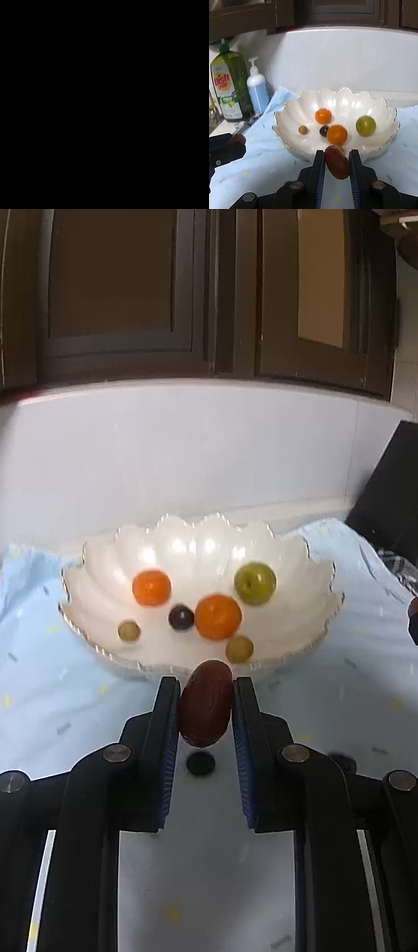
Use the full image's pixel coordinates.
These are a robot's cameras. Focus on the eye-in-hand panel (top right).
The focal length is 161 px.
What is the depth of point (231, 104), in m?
0.413
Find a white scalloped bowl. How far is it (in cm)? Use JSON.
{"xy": [293, 114], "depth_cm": 41.1}
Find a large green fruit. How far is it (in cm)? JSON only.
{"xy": [366, 126], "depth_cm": 35.9}
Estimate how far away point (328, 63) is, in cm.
45.6
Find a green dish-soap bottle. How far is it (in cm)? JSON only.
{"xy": [230, 85], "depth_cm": 38.5}
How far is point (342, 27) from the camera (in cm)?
41.7
